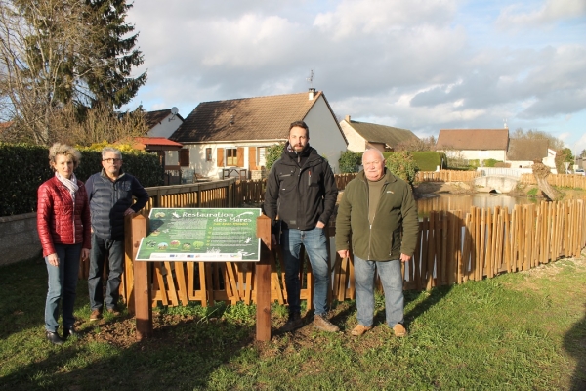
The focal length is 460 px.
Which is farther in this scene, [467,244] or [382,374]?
[467,244]

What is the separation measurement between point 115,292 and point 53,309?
2.89 feet

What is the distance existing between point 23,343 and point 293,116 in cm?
2869

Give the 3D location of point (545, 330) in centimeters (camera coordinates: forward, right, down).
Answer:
(466, 257, 138)

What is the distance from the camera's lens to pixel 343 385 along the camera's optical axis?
3492 mm

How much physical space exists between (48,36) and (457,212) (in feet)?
60.3

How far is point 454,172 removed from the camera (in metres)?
37.3

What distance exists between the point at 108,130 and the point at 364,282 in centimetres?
1797

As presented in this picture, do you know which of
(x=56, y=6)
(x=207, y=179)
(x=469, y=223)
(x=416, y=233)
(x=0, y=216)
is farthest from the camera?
(x=207, y=179)

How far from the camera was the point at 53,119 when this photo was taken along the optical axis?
16.9 meters

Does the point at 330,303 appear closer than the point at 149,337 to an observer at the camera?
No

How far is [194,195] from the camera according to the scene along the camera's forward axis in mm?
10625

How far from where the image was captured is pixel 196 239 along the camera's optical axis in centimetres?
421

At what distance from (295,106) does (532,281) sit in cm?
2770

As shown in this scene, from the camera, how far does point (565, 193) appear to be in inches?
985

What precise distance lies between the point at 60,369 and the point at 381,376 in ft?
8.59

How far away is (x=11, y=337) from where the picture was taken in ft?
14.3

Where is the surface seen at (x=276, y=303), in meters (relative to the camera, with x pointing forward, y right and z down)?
(5.39, -0.19, 1.27)

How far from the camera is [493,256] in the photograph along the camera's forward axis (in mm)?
6609

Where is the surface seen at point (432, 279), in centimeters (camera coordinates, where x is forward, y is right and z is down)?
(606, 184, 111)

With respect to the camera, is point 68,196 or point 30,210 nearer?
point 68,196

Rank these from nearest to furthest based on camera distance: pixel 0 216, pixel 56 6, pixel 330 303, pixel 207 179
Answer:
pixel 330 303 < pixel 0 216 < pixel 56 6 < pixel 207 179

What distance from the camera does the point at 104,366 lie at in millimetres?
3832
